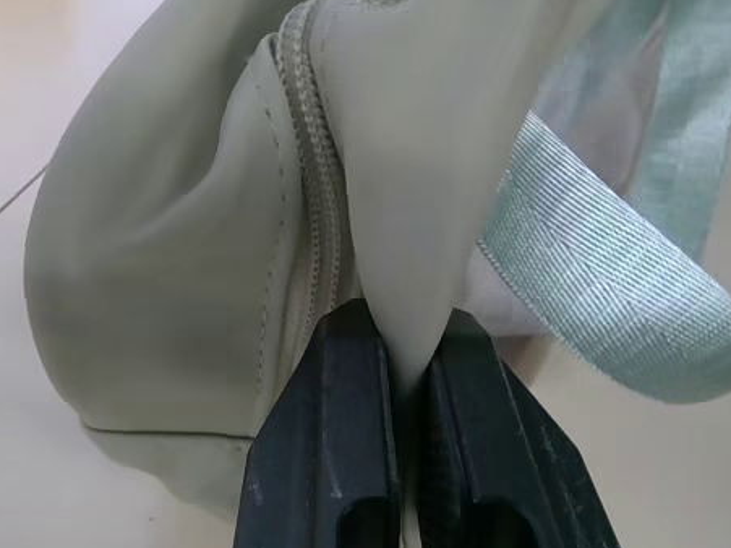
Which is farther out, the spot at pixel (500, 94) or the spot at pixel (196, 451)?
spot at pixel (196, 451)
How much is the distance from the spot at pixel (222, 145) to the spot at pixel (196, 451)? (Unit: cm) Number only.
7
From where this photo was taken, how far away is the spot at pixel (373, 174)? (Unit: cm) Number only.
8
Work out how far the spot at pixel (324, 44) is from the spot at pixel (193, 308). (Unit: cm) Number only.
5
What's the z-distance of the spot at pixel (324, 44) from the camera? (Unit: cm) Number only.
9
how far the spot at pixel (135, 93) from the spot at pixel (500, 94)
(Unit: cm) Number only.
6
